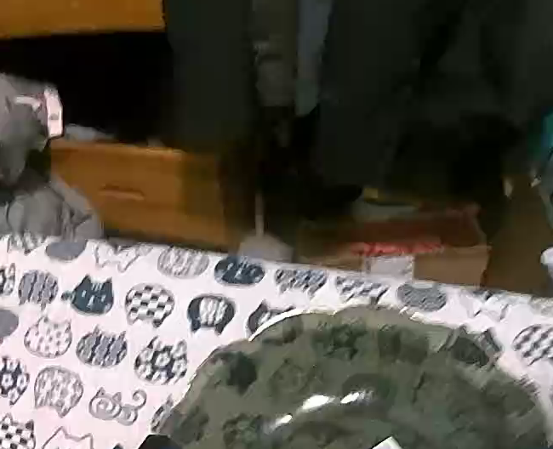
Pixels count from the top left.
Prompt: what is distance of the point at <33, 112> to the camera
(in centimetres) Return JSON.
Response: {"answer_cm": 75.8}

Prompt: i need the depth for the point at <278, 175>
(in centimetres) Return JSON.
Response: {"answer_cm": 88.7}

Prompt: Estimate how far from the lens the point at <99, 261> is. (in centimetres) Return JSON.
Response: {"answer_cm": 43.2}

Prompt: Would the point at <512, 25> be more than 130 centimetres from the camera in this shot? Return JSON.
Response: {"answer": false}

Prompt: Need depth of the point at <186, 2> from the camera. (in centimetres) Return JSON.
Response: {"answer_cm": 56.1}

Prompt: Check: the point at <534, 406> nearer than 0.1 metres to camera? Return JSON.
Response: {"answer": false}

